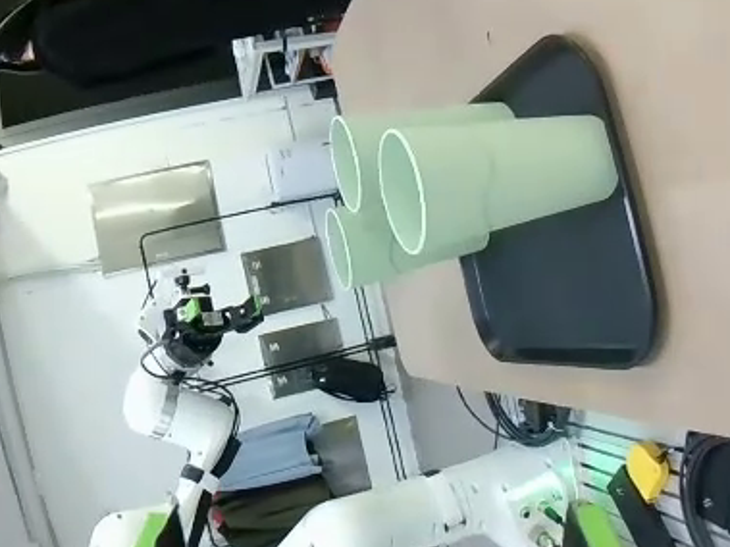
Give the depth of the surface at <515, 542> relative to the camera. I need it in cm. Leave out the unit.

95.4

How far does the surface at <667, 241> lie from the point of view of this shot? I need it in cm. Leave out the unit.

45.0

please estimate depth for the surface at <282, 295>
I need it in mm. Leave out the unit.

4346

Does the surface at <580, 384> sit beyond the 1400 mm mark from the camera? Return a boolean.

false

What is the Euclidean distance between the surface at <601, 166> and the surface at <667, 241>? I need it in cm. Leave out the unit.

7.0

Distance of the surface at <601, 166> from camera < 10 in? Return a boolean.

false

